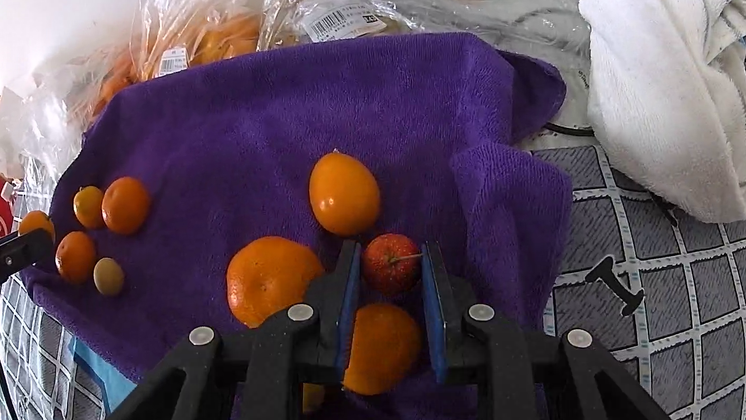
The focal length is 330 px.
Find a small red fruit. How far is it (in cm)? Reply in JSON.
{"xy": [390, 264], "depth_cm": 11.1}
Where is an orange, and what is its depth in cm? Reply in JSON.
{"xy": [380, 347], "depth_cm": 9.7}
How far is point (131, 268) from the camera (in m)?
0.16
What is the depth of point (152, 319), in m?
0.14
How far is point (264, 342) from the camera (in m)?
0.06
